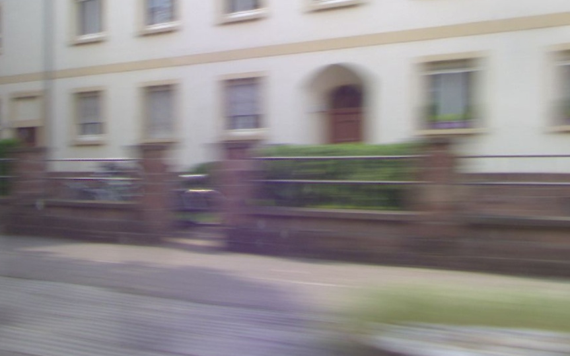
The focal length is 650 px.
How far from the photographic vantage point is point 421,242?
8.43m

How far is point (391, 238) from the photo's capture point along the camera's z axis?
8633 mm

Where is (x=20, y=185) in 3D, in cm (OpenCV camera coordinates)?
(-502, 15, 1195)

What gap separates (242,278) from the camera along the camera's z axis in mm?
7806

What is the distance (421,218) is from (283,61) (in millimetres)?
8502

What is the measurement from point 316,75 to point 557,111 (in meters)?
5.40

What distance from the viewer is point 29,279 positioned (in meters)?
7.76

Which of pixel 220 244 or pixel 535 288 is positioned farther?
pixel 220 244

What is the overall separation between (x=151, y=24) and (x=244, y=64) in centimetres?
367

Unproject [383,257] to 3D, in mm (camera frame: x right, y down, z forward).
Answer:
(1275, 996, 8642)

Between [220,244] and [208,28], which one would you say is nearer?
[220,244]

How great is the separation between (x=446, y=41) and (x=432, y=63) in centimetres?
53

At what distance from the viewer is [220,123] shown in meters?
17.0

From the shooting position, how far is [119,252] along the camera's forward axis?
9785 millimetres

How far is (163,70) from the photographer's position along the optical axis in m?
17.9

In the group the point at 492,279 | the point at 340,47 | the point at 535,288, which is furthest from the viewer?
the point at 340,47

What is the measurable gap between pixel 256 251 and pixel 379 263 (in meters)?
1.85

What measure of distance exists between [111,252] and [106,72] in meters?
10.3

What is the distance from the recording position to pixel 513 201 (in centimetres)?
1365

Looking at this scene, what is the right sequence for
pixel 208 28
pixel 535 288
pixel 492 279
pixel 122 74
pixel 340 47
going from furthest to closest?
pixel 122 74 → pixel 208 28 → pixel 340 47 → pixel 492 279 → pixel 535 288

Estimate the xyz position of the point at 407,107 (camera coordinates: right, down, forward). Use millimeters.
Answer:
(2710, -1524, 14729)

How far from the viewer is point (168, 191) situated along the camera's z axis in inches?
423

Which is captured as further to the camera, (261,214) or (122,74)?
(122,74)
